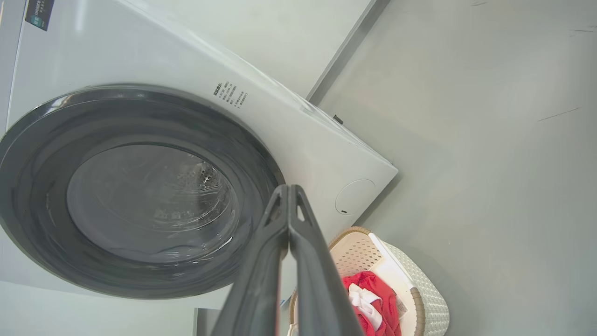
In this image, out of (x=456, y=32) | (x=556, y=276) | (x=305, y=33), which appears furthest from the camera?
(x=305, y=33)

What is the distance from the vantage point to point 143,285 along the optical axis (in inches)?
20.49

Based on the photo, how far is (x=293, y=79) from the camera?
1.006 m

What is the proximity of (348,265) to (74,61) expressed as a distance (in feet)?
1.948

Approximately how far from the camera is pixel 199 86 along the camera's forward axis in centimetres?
34.8

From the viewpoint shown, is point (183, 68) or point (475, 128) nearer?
point (183, 68)

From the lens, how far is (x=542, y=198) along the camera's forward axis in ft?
1.135

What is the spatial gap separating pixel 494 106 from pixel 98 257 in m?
0.860

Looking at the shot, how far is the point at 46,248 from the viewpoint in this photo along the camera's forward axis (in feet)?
1.312

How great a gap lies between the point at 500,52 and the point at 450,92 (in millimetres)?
116

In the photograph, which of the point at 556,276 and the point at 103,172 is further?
the point at 103,172

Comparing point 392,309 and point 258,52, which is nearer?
point 392,309

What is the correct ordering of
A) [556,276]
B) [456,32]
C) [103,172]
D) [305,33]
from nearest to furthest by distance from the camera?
[556,276], [103,172], [456,32], [305,33]

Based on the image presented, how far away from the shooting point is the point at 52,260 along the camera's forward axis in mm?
414

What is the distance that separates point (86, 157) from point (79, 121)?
0.063m

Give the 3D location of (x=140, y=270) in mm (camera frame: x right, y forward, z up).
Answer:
(-355, 514, -190)

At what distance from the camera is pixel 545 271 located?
0.316 meters

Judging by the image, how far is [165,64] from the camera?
32.2cm

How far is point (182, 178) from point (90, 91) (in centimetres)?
20.2

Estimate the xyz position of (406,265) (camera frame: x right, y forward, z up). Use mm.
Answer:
(175, 374, -129)

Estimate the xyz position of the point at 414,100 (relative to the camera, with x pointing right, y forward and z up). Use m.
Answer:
(0.321, 0.635, 0.239)

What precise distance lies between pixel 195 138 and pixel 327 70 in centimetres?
82.8

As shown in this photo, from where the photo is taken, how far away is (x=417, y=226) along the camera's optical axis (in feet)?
1.663
